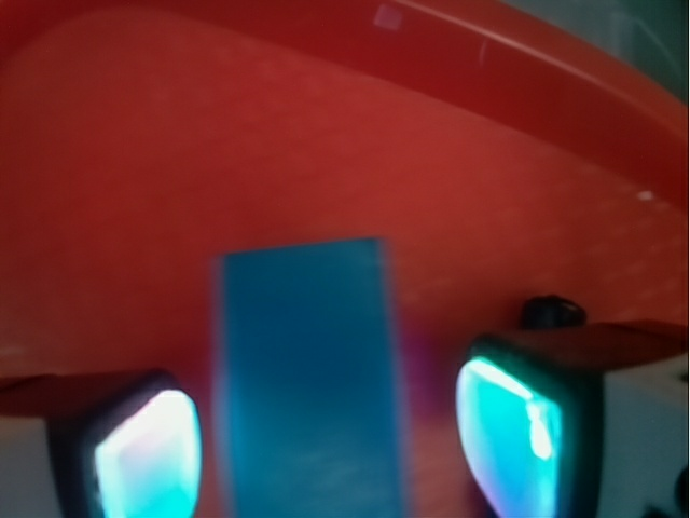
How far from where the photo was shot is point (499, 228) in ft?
0.26

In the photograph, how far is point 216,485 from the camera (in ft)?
0.22

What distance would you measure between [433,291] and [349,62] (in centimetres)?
5.6

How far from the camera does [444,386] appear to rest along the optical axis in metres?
0.07

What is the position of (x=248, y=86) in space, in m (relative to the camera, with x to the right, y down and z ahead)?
(-0.018, -0.041, 0.081)

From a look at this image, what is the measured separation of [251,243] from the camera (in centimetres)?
7.6

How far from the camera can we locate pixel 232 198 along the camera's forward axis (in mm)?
77

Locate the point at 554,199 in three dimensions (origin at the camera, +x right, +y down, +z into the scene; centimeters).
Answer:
(5.3, -1.5, 8.0)

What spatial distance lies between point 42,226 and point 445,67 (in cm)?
9.6

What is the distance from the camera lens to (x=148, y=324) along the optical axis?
7.3 cm

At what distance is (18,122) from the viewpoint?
0.256ft

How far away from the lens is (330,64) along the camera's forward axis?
8.2 cm

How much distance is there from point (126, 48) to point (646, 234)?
134mm

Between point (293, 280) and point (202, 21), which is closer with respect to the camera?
point (293, 280)

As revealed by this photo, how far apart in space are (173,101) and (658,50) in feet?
0.45

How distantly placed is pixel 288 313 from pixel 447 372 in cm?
3.8

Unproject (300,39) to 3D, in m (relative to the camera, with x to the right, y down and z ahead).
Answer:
(-0.006, -0.052, 0.080)

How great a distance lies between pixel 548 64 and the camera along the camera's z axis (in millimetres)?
69
